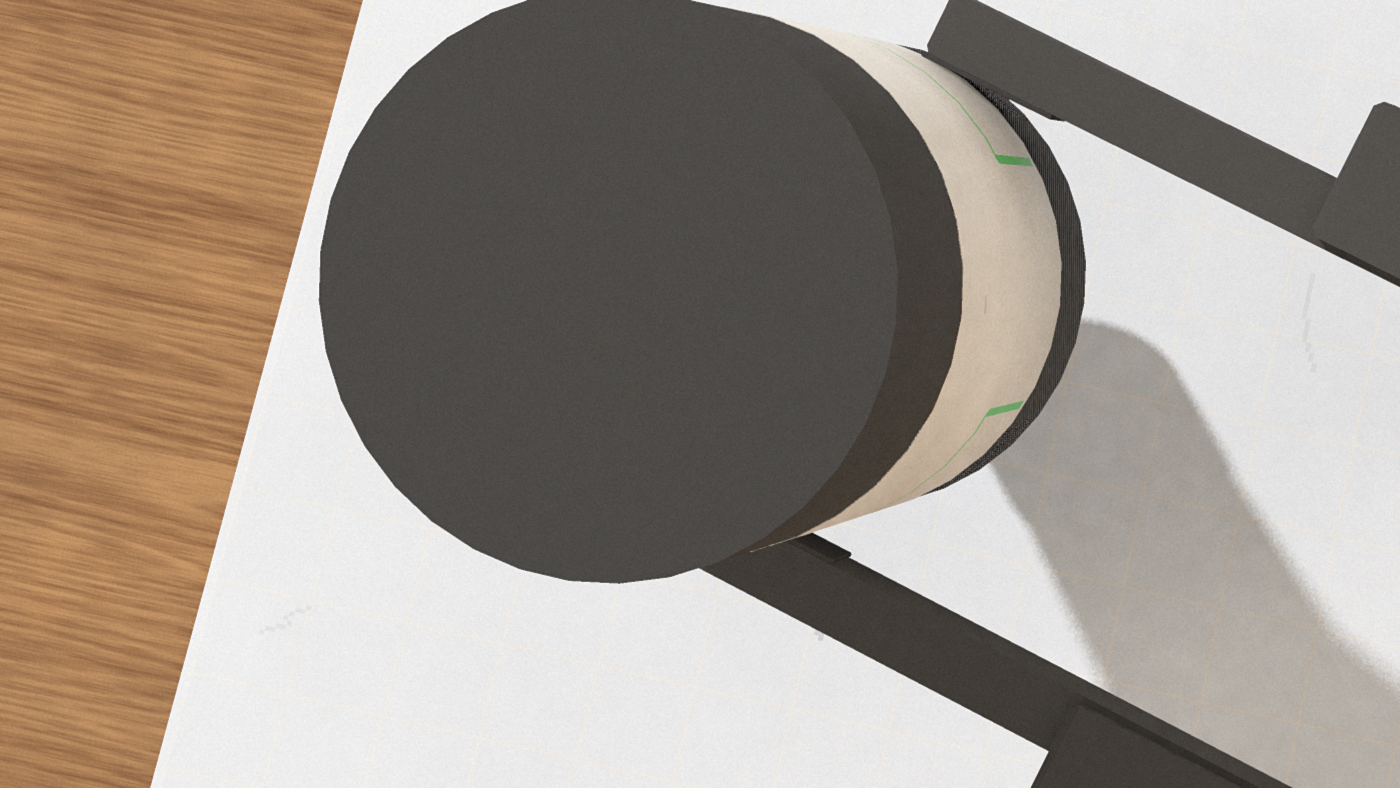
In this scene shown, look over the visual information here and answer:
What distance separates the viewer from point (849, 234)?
0.475m

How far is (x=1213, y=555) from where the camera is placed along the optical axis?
0.719m

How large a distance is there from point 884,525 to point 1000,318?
181 mm

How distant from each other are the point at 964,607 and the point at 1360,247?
159 mm

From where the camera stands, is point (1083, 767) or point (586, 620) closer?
point (1083, 767)

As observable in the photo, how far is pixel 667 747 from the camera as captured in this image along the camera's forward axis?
710 millimetres

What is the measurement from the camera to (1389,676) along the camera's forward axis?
71.3 cm

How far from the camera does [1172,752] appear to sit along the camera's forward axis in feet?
1.899

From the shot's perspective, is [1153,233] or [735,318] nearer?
[735,318]

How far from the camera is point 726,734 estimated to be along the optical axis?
0.711 meters

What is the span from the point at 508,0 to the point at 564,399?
0.271 metres

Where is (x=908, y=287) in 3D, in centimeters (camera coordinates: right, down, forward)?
(2.1, -1.1, 48.1)

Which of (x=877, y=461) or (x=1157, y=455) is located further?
(x=1157, y=455)

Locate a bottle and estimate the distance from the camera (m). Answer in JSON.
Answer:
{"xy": [688, 283], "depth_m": 0.479}

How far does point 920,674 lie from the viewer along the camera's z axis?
0.586 metres

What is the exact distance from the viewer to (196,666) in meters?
0.714

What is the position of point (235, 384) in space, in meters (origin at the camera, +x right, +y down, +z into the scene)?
(-0.154, -0.003, 1.579)

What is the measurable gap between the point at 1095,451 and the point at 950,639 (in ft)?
0.469
